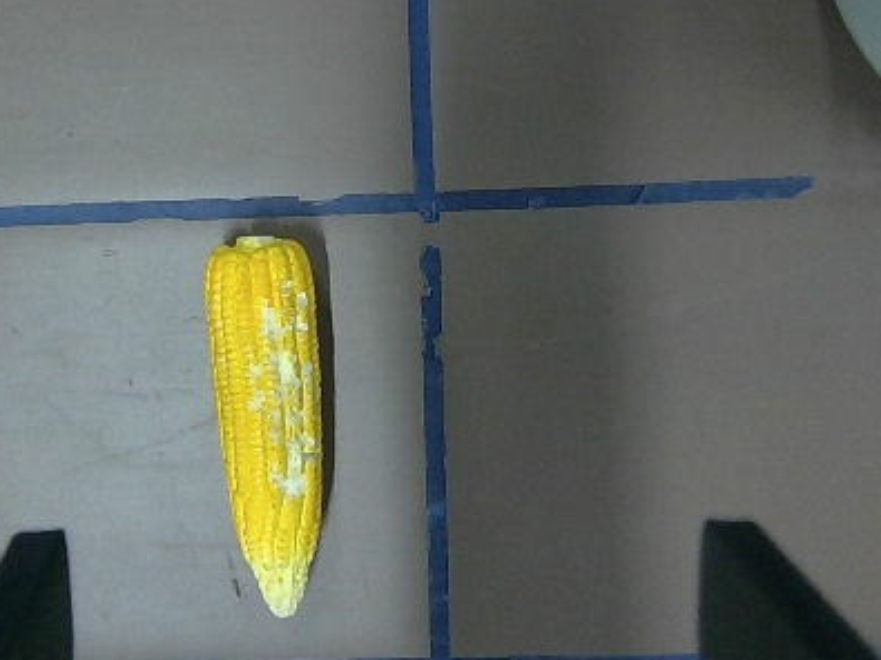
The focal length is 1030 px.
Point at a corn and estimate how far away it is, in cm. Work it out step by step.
Location: (257, 277)
Edge pixels: (254, 236), (290, 613)
Apparent size = √((290 − 254)² + (613 − 236)²) = 379 px
True size ≈ 18.4 cm
Depth = focal length × true size ÷ apparent size = 1030 × 18.4 ÷ 379 = 50.0 cm
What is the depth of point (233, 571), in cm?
53.1
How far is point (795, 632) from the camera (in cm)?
11.6
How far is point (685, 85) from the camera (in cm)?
49.8
